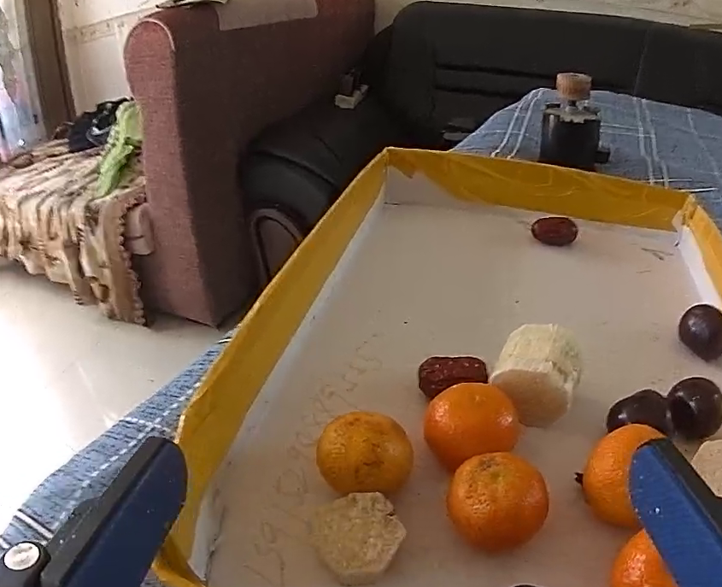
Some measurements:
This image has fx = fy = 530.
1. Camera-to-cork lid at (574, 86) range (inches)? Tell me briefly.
Its depth is about 17 inches.
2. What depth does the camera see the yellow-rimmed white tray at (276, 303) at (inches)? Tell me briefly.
Somewhere near 9 inches.
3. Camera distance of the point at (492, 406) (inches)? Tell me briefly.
It's roughly 7 inches from the lens.
